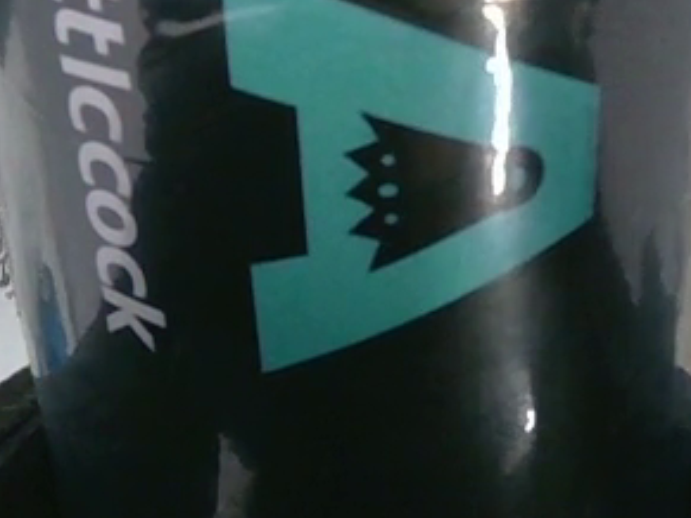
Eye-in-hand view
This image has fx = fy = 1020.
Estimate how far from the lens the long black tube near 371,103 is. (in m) 0.06
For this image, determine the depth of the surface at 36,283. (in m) 0.08
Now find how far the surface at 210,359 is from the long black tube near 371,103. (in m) 0.02
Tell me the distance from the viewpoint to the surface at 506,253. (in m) 0.07
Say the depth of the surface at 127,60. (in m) 0.06
